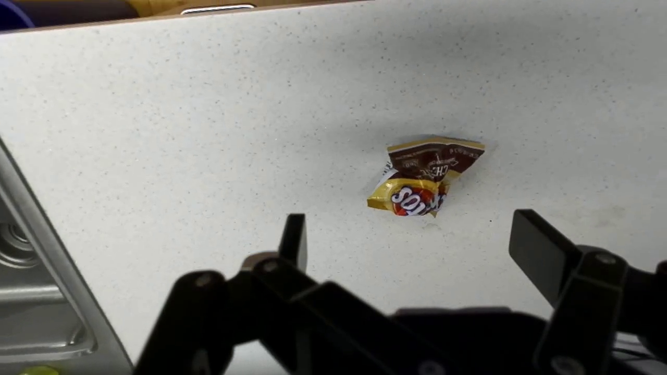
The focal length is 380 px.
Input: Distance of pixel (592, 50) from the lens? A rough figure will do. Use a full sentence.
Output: Relative to the camera, pixel (592, 50) sits at a depth of 41 centimetres.
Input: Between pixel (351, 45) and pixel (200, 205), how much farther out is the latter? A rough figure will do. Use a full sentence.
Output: The range offset of pixel (200, 205) beyond pixel (351, 45) is 11 centimetres.
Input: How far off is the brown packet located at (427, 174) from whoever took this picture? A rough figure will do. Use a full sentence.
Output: Looking through the camera, the brown packet located at (427, 174) is about 43 centimetres away.
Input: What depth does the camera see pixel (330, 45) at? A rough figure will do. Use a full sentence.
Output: Judging by eye, pixel (330, 45) is 41 centimetres from the camera.
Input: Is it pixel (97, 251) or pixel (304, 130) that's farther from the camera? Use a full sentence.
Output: Given pixel (97, 251) and pixel (304, 130), the farther one from the lens is pixel (97, 251).
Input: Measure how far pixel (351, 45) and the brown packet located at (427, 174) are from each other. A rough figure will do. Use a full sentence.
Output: The distance of pixel (351, 45) from the brown packet located at (427, 174) is about 16 centimetres.
